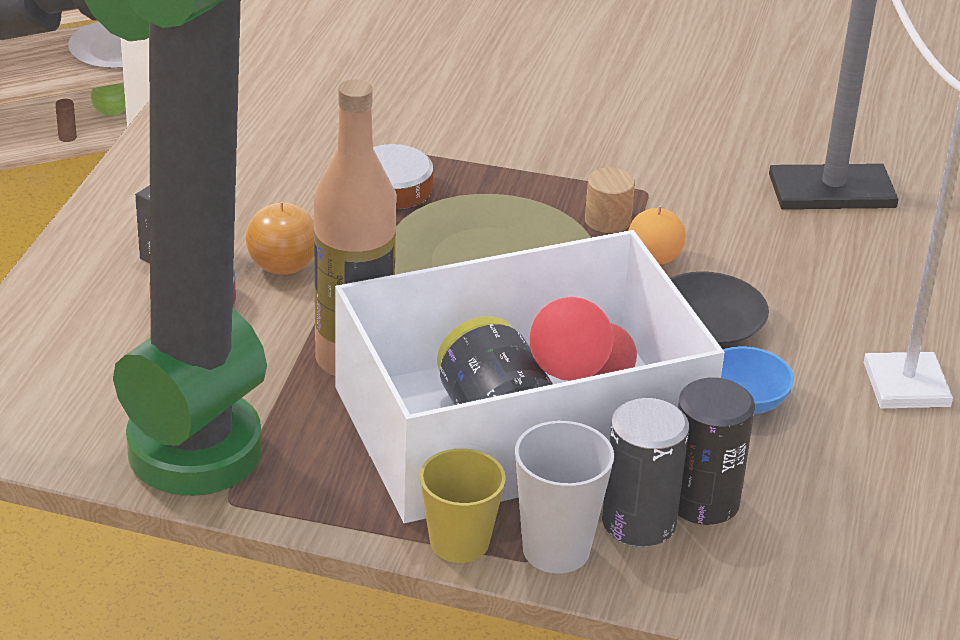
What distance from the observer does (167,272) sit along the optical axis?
175.0 cm

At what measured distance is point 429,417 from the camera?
1.791 metres

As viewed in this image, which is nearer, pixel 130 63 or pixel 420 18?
pixel 420 18

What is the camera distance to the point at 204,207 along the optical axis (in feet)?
5.593

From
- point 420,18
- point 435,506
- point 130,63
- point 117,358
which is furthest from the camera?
point 130,63

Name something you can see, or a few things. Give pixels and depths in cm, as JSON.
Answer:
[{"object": "bowl", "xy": [723, 304], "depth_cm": 212.7}]

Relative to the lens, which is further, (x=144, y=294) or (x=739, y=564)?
(x=144, y=294)

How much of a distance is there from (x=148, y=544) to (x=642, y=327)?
1.296 m

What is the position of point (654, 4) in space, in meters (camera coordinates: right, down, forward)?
(0.219, -0.396, 2.634)

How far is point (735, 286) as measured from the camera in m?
2.130

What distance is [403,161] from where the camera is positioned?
225.7cm

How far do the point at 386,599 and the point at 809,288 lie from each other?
42.69 inches

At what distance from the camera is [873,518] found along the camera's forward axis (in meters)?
1.887

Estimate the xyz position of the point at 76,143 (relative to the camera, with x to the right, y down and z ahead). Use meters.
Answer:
(-0.758, -0.332, 3.947)

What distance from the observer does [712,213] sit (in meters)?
2.267

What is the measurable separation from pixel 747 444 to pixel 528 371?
208mm

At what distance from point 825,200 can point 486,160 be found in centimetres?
37.4

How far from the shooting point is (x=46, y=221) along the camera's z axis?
375.8 cm
